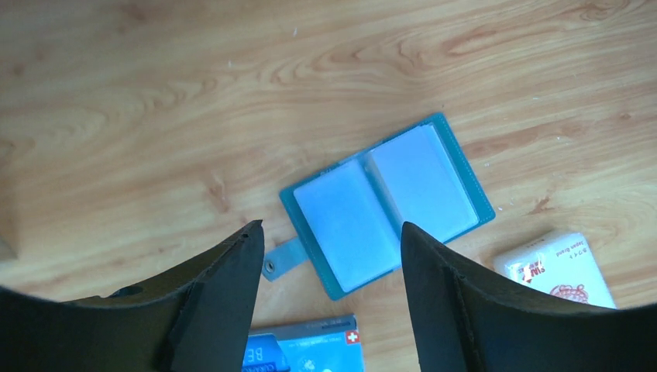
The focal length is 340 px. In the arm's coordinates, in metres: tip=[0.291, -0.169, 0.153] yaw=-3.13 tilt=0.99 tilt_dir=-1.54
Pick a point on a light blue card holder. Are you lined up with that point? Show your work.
Light blue card holder: pixel (402, 181)
Going straight down, the gripper lands at: (336, 226)
Gap right in the image: about 0.055 m
Gap up in the image: about 0.037 m
Image right, in the arm's axes = (cos(yaw), sin(yaw)) = (cos(-3.13), sin(-3.13)) = (-1.000, -0.012)
Image up, in the arm's axes = (-sin(yaw), cos(yaw)) = (0.012, -1.000)
Move = gap right * image right + gap up * image up = 0.055 * (-1.000, -0.012) + 0.037 * (0.012, -1.000) = (-0.055, -0.038) m
Goal = tip + move = (0.291, -0.169) + (-0.055, -0.038) = (0.236, -0.207) m
Length of the move = sqrt((-0.055)^2 + (-0.038)^2) = 0.067 m
Lined up (within 0.02 m)? 0.067 >= 0.02, so no
